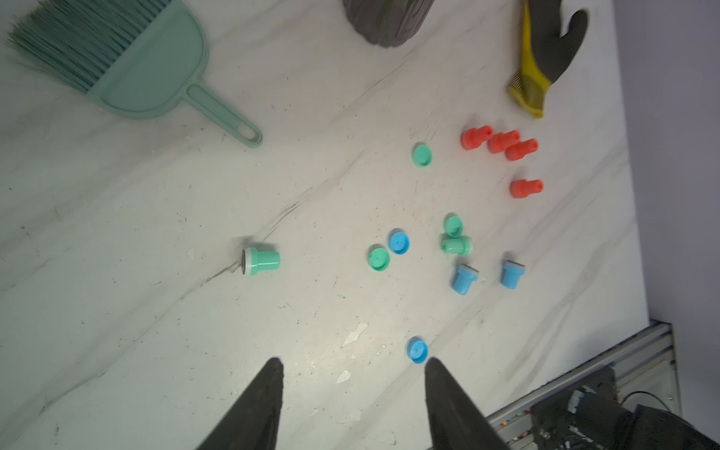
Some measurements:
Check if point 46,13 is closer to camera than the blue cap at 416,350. yes
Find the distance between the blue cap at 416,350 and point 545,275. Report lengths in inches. 10.1
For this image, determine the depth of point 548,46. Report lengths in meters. 0.420
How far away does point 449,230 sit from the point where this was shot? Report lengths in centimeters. 36.6
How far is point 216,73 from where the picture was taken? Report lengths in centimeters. 26.9
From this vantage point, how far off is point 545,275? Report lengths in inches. 17.1
